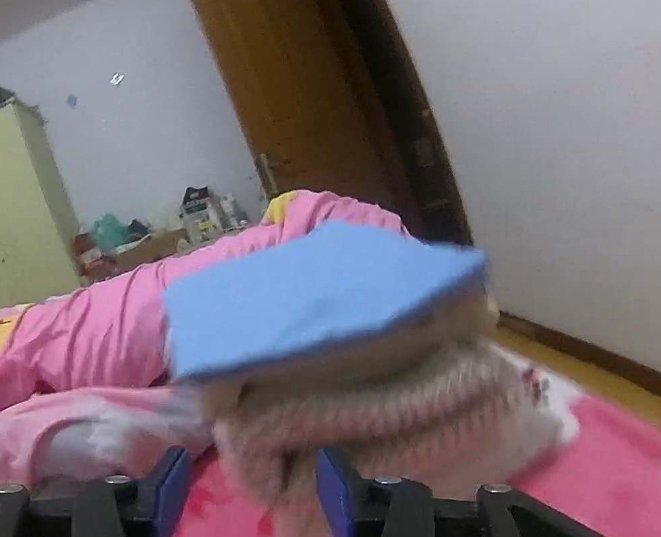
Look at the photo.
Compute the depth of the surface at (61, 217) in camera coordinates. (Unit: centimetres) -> Around 210 centimetres.
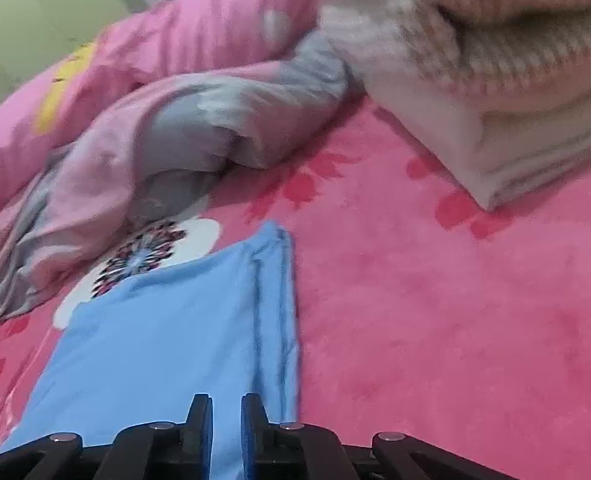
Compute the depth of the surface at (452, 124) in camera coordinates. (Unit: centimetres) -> Around 27 centimetres.
